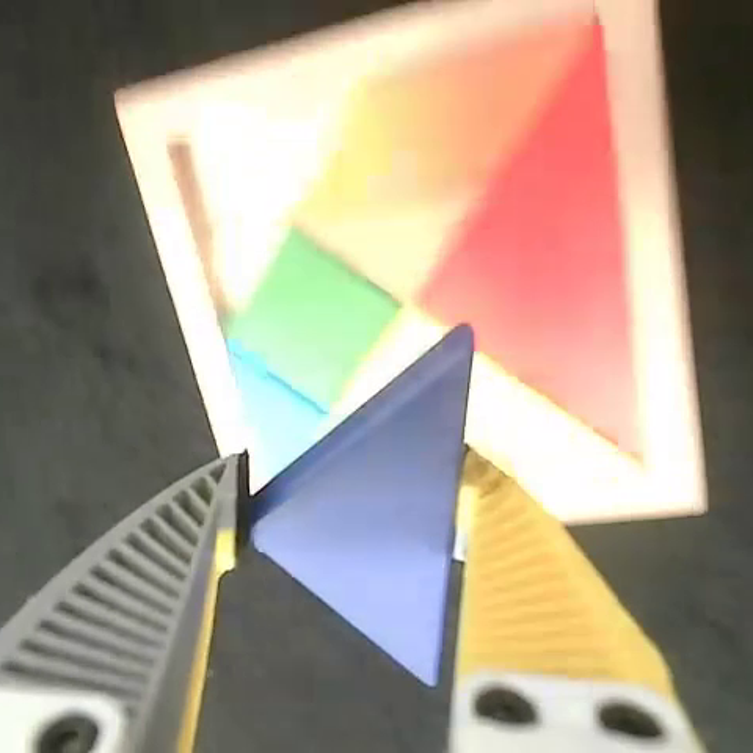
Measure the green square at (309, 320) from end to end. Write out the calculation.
True size ≈ 3.5 cm
Edges: (272, 374), (346, 268)
Apparent size = √((346 − 272)² + (374 − 268)²) = 129 px
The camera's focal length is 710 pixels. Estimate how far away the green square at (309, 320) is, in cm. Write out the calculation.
Depth = focal length × true size / apparent size = 710 × 3.5 / 129 = 19.3 cm
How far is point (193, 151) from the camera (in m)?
0.173
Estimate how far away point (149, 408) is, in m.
0.208
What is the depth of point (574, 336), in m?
0.165
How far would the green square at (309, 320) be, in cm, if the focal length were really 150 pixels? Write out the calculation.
Depth = focal length × true size / apparent size = 150 × 3.5 / 129 = 4.1 cm
